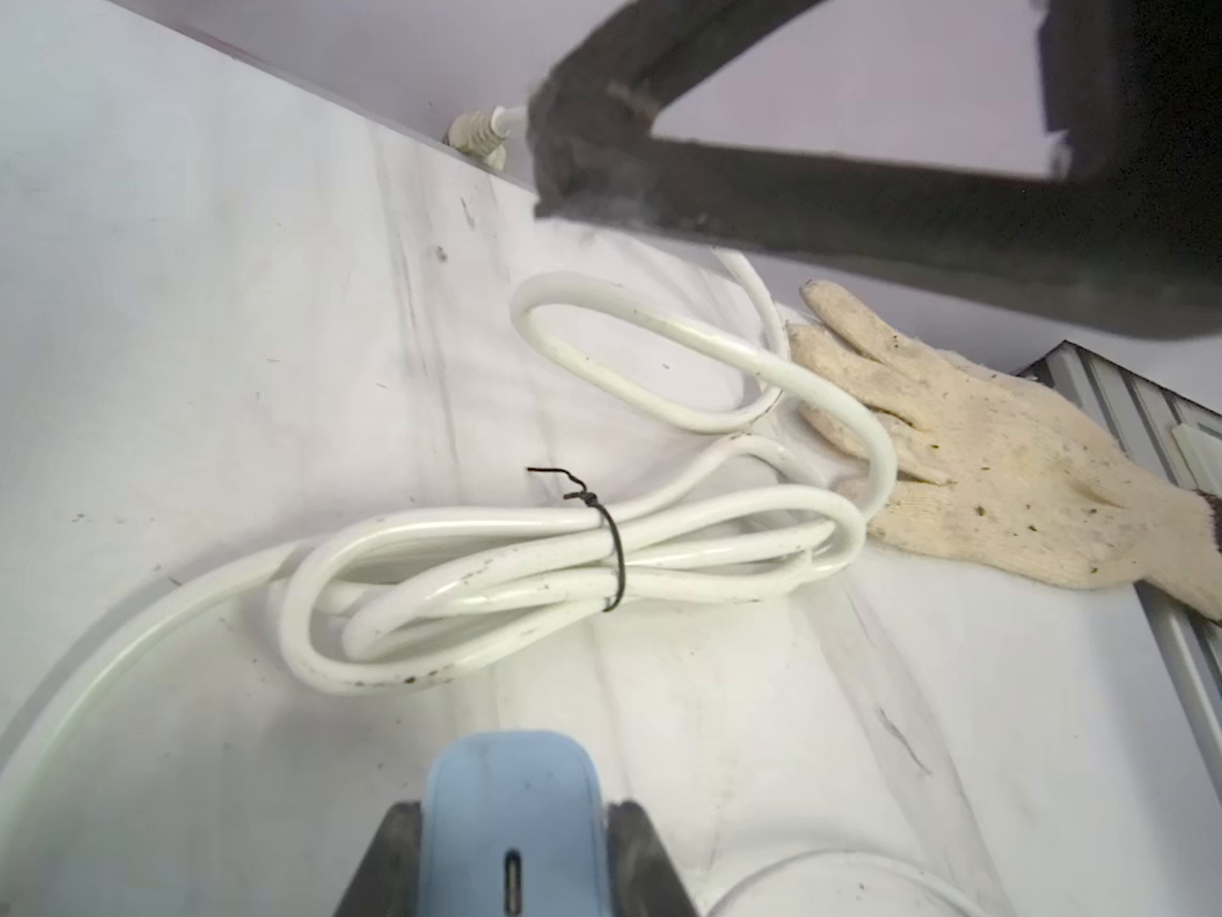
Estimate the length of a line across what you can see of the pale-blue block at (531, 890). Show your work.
True span ≈ 2.5 cm
Opposite edges: (418, 890), (609, 890)
Apparent span = 609 − 418 = 191 px
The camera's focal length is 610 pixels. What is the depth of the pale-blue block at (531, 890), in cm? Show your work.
Depth = focal length × true span / apparent span = 610 × 2.5 / 191 = 8.0 cm
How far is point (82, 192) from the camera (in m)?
0.203
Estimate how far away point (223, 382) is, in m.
0.182
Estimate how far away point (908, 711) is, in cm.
19.7
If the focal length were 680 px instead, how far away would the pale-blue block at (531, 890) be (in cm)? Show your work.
Depth = focal length × true span / apparent span = 680 × 2.5 / 191 = 8.9 cm
